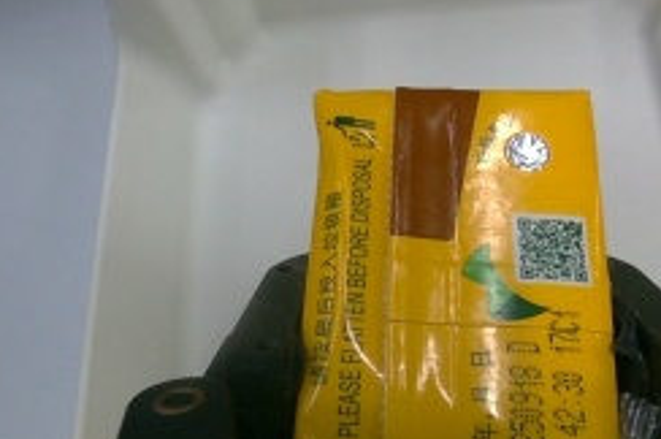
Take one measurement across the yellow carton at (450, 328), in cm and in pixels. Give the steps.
Physical size ≈ 4.2 cm
Endpoints: (304, 327), (610, 331)
Apparent size = √((610 − 304)² + (331 − 327)²) = 306 px
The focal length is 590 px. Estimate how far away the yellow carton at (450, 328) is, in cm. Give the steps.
Depth = focal length × physical size / apparent size = 590 × 4.2 / 306 = 8.1 cm
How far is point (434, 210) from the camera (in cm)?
8.5
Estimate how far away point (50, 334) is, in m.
0.19
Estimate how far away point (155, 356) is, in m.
0.17
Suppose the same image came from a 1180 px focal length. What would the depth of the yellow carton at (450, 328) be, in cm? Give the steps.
Depth = focal length × physical size / apparent size = 1180 × 4.2 / 306 = 16.2 cm
